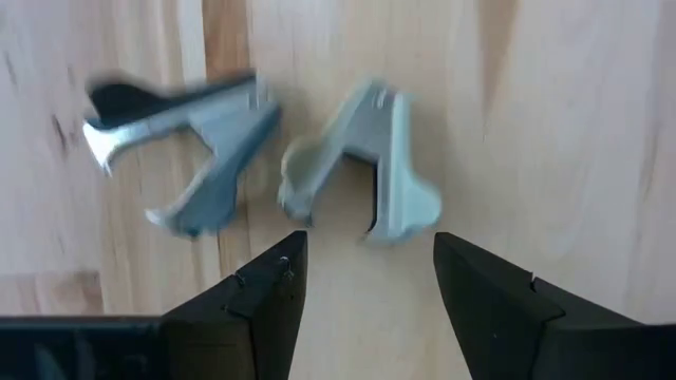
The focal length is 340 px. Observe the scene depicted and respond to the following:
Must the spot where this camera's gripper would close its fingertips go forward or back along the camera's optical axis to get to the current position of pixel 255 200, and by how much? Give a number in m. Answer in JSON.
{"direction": "forward", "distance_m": 0.022}

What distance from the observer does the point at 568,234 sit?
0.506 feet

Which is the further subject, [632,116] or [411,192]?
[632,116]

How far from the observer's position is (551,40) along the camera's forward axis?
139 mm

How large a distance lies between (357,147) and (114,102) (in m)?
0.075

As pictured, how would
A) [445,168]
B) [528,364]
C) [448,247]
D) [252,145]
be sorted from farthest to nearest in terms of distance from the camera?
[445,168], [252,145], [448,247], [528,364]

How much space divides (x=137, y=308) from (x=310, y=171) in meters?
0.088

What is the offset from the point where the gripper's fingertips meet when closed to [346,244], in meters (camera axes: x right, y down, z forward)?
(-0.007, 0.002, 0.030)

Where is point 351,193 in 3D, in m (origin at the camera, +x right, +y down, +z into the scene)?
(0.004, 0.000, 0.136)

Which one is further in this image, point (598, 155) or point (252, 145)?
point (598, 155)

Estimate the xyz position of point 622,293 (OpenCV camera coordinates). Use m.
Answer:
(0.137, 0.049, 0.164)

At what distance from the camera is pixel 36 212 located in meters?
0.121

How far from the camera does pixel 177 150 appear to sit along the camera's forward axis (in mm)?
125

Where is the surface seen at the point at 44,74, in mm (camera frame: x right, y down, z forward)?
(-100, -40, 115)

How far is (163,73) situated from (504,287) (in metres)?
0.125

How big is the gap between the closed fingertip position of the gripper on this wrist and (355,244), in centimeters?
3.1

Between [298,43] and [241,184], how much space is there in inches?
2.21

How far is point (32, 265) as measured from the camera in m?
0.123

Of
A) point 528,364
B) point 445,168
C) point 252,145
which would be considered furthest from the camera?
point 445,168

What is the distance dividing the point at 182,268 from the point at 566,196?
0.166m

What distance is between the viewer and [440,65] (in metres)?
0.134

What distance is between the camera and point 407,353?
0.497 ft

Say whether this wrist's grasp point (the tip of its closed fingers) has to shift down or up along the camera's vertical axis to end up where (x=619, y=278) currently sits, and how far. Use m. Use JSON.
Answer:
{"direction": "down", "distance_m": 0.022}

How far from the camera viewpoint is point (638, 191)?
156 mm

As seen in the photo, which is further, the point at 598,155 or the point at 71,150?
the point at 598,155

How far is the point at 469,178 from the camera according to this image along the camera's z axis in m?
0.143

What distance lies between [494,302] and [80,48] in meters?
0.147
